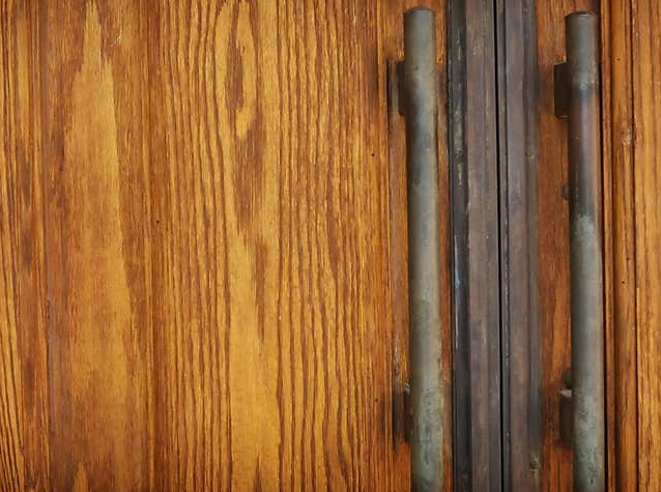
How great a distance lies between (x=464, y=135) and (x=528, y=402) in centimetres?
22

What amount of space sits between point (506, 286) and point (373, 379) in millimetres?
129

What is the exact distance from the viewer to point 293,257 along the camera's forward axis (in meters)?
0.50

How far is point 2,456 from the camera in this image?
50cm

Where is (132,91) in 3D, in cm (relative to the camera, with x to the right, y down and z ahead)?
(-16, -12, 51)

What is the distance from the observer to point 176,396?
51 cm

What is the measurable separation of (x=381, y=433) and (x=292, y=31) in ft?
1.08

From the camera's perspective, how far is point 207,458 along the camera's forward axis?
51 centimetres

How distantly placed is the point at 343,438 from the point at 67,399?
0.22 metres

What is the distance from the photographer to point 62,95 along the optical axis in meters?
0.51

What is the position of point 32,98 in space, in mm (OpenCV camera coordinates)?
(-233, -115, 505)

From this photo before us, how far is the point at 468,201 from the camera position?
498 millimetres

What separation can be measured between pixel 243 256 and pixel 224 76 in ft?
0.47

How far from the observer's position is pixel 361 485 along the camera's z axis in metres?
0.51

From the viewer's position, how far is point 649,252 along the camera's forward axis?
0.49m

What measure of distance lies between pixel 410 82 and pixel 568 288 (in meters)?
0.20

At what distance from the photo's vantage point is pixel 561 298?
1.65 ft

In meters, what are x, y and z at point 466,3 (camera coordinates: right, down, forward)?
(0.11, -0.19, 0.50)
